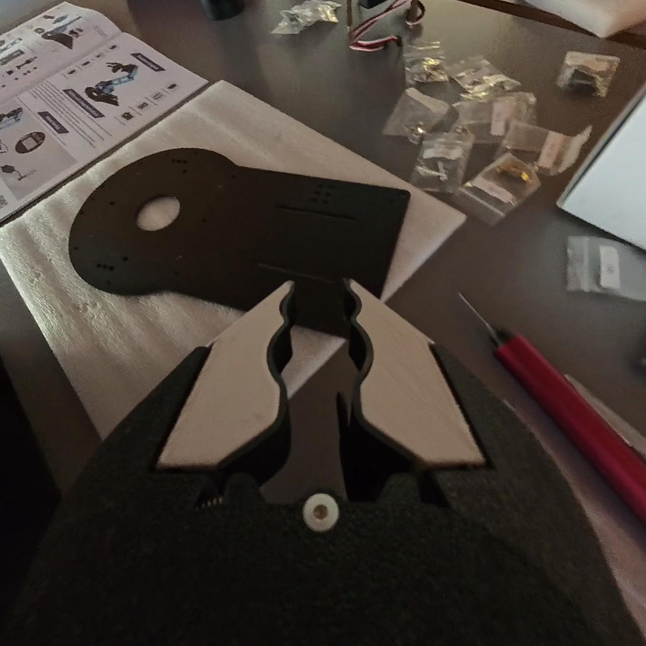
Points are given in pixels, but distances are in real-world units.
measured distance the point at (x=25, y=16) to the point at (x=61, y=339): 0.651 m
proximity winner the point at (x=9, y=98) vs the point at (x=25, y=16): the point at (x=9, y=98)
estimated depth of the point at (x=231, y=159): 0.285 m
